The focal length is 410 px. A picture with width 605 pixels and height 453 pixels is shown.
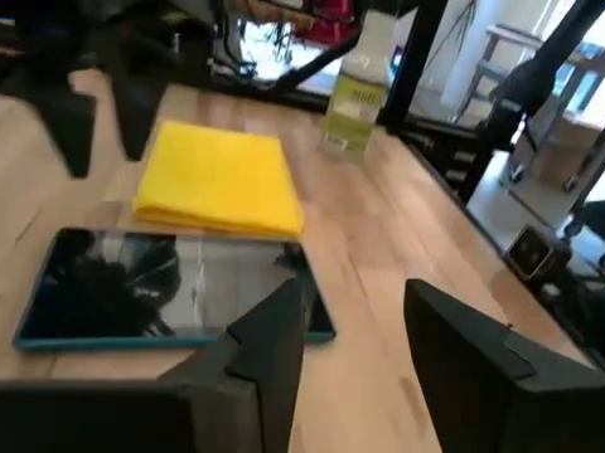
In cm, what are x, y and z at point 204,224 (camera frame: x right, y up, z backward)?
(-8.7, 0.2, -37.0)

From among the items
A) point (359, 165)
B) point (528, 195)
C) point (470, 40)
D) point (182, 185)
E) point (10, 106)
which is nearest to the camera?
point (182, 185)

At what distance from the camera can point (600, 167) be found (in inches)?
90.06

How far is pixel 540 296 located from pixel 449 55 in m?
3.760

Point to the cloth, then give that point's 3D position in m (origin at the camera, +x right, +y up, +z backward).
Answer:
(223, 176), at (-0.082, 0.052, -0.433)

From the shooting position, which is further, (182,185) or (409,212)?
(409,212)

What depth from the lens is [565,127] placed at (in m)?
2.642

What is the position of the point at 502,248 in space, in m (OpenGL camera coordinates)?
(0.235, -0.026, -0.468)

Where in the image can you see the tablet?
(154, 296)

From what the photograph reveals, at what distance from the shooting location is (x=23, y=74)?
303mm

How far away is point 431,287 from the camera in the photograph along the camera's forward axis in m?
0.098

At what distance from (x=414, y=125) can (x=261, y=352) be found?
0.747 m

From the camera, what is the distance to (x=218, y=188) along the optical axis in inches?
16.22

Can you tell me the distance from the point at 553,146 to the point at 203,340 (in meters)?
3.094

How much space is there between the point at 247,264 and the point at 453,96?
3656 millimetres

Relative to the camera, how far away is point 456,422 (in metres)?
0.075

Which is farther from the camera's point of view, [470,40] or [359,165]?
[470,40]

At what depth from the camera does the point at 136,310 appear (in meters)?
0.268

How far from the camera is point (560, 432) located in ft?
0.154
